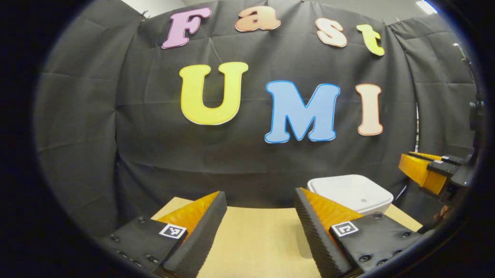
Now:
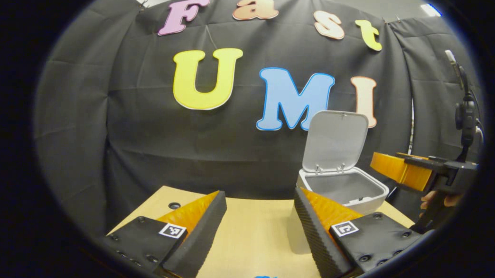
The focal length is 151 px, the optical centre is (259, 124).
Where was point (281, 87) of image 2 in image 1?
[288, 100]
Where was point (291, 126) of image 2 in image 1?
[298, 138]
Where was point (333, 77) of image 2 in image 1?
[338, 86]
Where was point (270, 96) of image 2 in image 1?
[277, 109]
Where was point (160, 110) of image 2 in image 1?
[169, 125]
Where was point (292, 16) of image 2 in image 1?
[294, 26]
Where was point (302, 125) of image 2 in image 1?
[310, 137]
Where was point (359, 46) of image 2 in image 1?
[362, 52]
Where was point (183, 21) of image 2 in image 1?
[186, 34]
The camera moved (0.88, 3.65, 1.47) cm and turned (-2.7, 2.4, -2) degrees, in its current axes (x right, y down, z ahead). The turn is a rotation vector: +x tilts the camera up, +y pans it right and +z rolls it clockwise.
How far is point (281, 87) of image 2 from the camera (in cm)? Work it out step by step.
In image 1: (288, 100)
Lens distortion: too large to triangulate
Depth by eye ~ 69.5 cm
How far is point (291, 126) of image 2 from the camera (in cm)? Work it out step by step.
In image 1: (298, 138)
Lens distortion: small
Without the rotation = (298, 138) rotated by (2.7, -2.4, 2) degrees = (291, 132)
Shift in y = 132 - 126 = 6 px, too small to triangulate
Depth by eye ~ 70.8 cm
